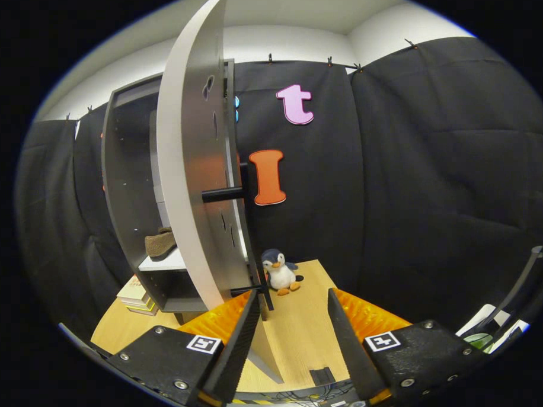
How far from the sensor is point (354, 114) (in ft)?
3.063

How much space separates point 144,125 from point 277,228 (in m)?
0.884

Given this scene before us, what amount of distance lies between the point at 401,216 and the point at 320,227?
0.452 m

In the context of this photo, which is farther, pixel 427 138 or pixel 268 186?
pixel 268 186

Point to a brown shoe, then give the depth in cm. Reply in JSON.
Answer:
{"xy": [160, 243], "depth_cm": 52.3}

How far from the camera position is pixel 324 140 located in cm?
97.0

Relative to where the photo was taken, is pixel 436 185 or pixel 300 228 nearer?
pixel 436 185

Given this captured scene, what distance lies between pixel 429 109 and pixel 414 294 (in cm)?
103.5

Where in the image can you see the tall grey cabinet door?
[191, 186]

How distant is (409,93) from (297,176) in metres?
0.771

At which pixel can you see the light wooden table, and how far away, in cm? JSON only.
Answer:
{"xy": [297, 329], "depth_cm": 50.7}

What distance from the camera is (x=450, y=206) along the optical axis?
526mm

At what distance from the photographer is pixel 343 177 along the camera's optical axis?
3.309ft

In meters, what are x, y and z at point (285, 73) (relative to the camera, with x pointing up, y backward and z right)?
(0.868, -0.878, 0.054)

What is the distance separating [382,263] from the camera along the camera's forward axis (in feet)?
3.080

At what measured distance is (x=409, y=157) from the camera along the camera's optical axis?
2.286ft

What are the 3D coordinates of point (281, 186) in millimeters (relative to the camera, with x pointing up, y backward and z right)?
(103, -1010, 53)

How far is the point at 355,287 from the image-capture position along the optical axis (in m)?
1.163

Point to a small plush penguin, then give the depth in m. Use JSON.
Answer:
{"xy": [281, 271], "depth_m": 0.769}

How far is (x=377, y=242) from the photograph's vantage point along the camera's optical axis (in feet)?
3.184
